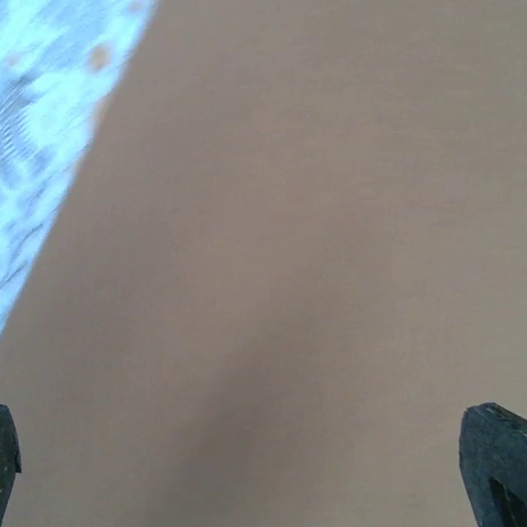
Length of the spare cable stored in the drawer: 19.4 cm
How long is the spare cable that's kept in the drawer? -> The spare cable in the drawer is 19.4 cm long.
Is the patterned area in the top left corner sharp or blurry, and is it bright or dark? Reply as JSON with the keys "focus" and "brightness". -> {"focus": "blurry", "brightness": "bright"}
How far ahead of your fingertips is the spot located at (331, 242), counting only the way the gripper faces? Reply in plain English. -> 149 mm more.
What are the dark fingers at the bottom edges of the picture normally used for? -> Gripping and picking up objects
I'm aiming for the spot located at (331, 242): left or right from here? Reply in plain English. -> Pretty sure it's right.
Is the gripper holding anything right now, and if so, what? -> No, nothing
